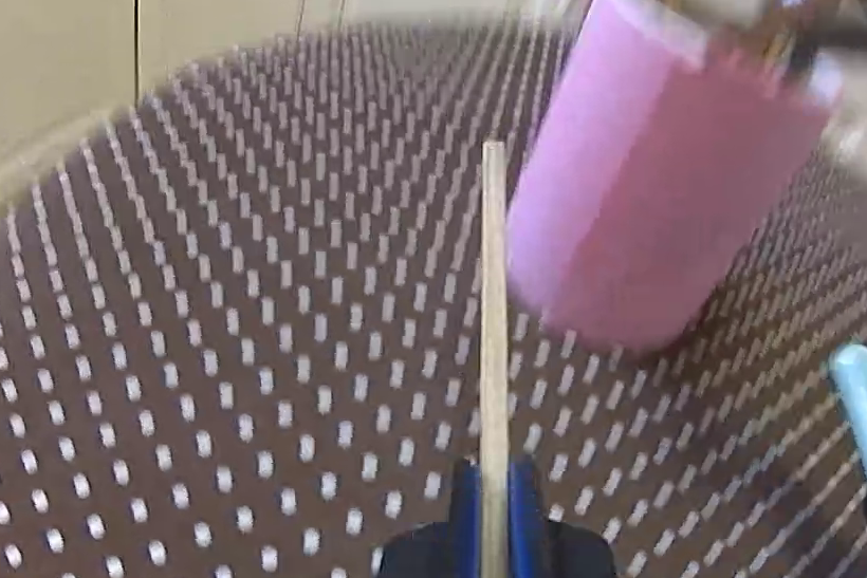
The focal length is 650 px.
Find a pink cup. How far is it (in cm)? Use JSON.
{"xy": [666, 145], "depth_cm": 15.4}
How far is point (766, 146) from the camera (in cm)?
15.1
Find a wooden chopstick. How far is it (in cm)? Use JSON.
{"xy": [495, 469], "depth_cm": 12.1}
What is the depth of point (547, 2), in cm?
68.3
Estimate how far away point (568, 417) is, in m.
0.19
